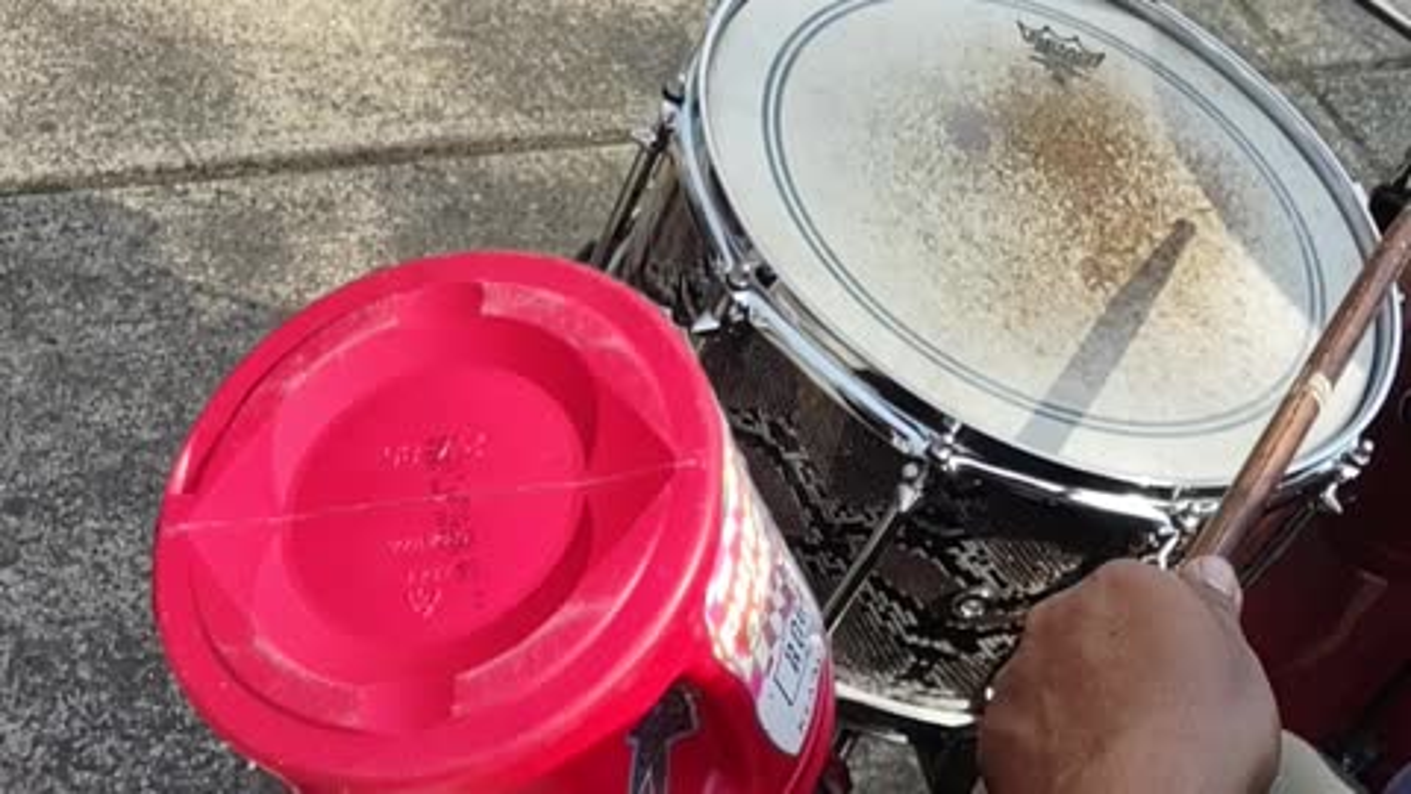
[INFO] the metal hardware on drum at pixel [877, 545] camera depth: 1368 mm
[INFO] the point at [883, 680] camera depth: 1462 mm
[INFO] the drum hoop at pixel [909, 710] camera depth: 1462 mm
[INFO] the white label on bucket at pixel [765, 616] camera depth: 1141 mm
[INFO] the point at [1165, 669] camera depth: 1110 mm
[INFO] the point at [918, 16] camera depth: 1492 mm
